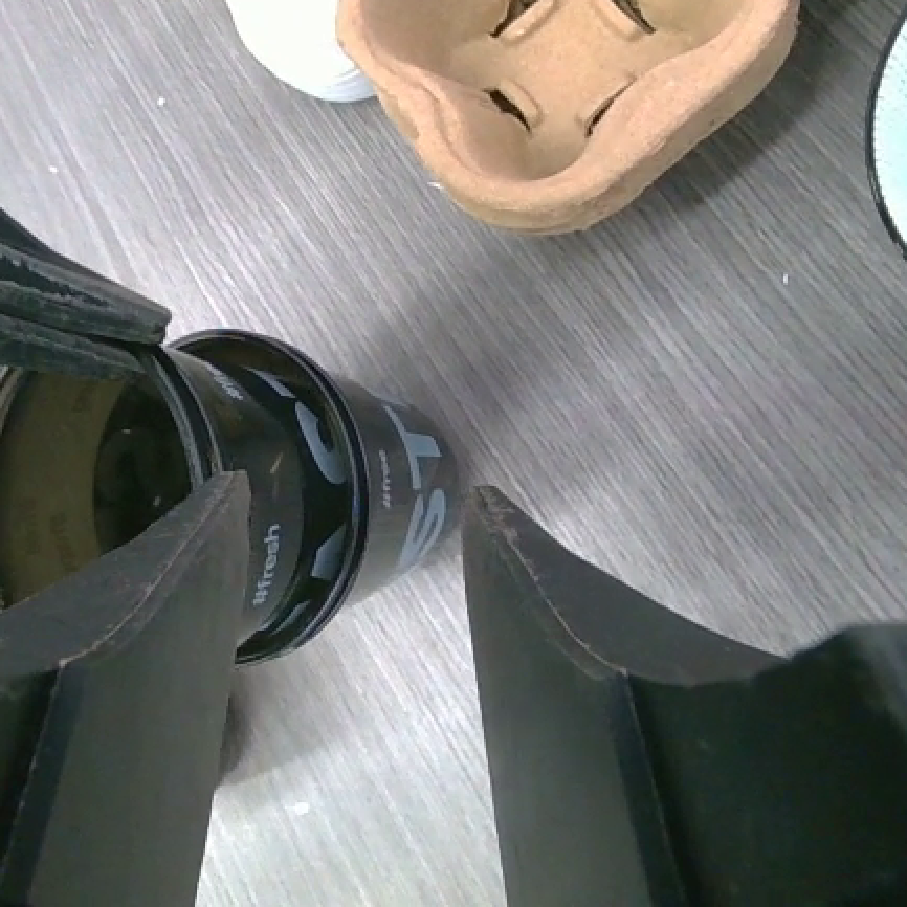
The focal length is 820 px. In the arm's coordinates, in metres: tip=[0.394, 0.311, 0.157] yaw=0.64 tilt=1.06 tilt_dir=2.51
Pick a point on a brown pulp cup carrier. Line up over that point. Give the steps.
Brown pulp cup carrier: pixel (554, 49)
Where the gripper would land: (555, 501)
Error right in the picture ≈ 0.013 m
Error up in the picture ≈ 0.138 m
Picture right, in the arm's axes = (cos(yaw), sin(yaw)) = (cos(0.64), sin(0.64)) = (0.802, 0.597)
Picture up, in the arm's axes = (-sin(yaw), cos(yaw)) = (-0.597, 0.802)
Move = error right × picture right + error up × picture up = 0.013 × (0.802, 0.597) + 0.138 × (-0.597, 0.802) = (-0.072, 0.118) m
New position = tip + move = (0.394, 0.311) + (-0.072, 0.118) = (0.322, 0.429) m
Length of the move = √((-0.072)² + 0.118²) = 0.138 m
Lined up to begin with (within 0.02 m)? 0.138 ≥ 0.02, so no
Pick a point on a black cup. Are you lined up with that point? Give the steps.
Black cup: pixel (78, 461)
Where the gripper would land: (555, 501)
Error right in the picture ≈ -0.094 m
Error up in the picture ≈ 0.010 m
Picture right, in the arm's axes = (cos(yaw), sin(yaw)) = (cos(0.64), sin(0.64)) = (0.802, 0.597)
Picture up, in the arm's axes = (-sin(yaw), cos(yaw)) = (-0.597, 0.802)
Move = error right × picture right + error up × picture up = -0.094 × (0.802, 0.597) + 0.010 × (-0.597, 0.802) = (-0.081, -0.048) m
New position = tip + move = (0.394, 0.311) + (-0.081, -0.048) = (0.313, 0.263) m
Length of the move = √((-0.081)² + (-0.048)²) = 0.094 m
Lined up (within 0.02 m)? 0.094 ≥ 0.02, so no
